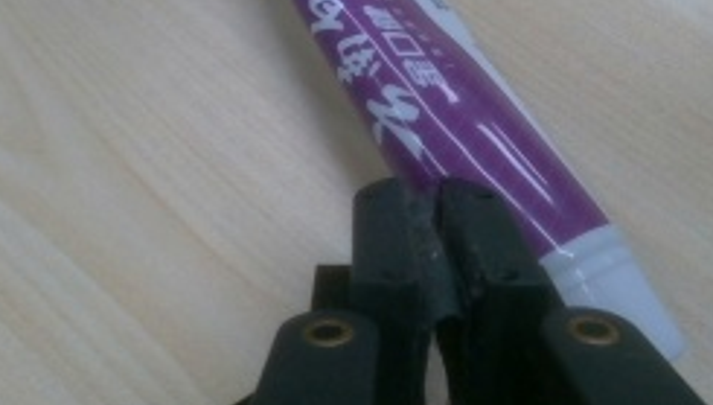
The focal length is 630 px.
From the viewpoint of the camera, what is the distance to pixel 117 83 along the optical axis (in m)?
0.147

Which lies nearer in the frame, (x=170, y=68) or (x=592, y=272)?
(x=592, y=272)

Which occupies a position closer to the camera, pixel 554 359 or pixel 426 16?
pixel 554 359

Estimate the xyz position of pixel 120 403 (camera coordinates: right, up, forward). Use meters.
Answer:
(-0.045, -0.038, 0.122)

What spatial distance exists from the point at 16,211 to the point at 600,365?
0.402ft

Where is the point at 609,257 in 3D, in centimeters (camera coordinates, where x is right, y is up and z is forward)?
(3.8, -0.8, 9.4)

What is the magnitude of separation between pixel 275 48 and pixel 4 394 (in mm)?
93

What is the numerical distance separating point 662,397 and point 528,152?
44 mm

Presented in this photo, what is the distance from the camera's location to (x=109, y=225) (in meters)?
0.135

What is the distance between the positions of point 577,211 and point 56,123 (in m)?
0.114

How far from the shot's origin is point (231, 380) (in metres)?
0.123

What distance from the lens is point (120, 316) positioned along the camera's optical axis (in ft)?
0.421

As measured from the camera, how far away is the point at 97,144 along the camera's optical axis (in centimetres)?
14.2

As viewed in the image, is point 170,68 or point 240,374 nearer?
point 240,374

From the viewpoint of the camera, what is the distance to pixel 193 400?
122 mm

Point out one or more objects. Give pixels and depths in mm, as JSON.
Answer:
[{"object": "tube", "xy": [403, 24], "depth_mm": 103}]

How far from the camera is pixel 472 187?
0.305 feet

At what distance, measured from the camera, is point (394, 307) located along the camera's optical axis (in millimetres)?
76
